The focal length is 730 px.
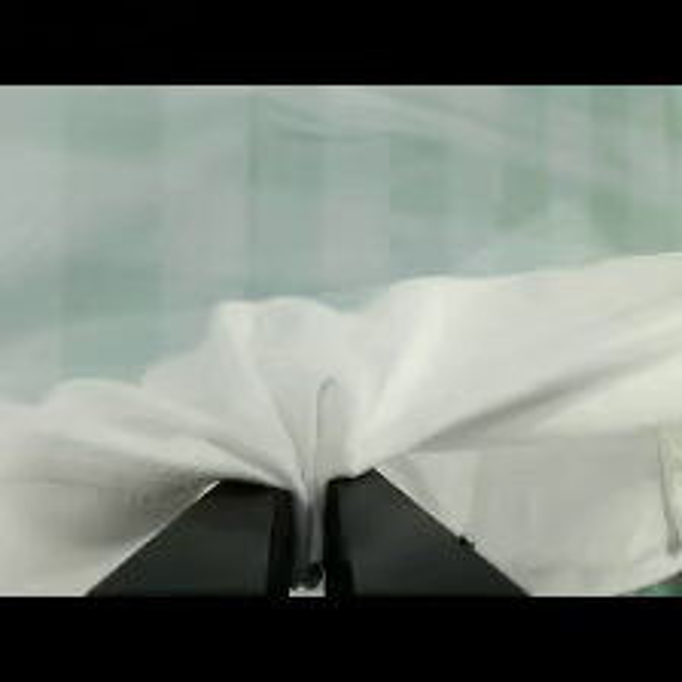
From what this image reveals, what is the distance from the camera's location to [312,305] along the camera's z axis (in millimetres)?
332

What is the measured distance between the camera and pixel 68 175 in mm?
276

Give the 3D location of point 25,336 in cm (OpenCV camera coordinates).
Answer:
(-10.6, -0.6, 26.6)

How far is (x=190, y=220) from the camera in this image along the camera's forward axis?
0.989ft

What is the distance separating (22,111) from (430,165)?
7.68 inches

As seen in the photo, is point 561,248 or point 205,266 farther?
point 561,248

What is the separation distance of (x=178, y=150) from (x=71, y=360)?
9.6 centimetres

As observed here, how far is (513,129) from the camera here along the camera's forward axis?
15.85 inches

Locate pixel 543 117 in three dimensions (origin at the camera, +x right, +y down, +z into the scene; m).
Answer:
(0.128, -0.134, 0.416)

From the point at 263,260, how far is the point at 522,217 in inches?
6.53

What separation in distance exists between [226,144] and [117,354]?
0.101 meters

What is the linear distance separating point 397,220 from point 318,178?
4.8 cm

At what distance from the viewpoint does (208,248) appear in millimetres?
306

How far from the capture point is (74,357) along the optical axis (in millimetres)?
275

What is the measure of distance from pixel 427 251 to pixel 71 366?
18.5 cm

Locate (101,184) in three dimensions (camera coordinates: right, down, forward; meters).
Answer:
(-0.083, -0.065, 0.282)

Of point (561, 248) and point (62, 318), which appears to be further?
point (561, 248)

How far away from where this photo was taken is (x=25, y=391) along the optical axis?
10.44 inches

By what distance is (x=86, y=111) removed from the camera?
280 millimetres

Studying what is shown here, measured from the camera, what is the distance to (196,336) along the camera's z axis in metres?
0.302
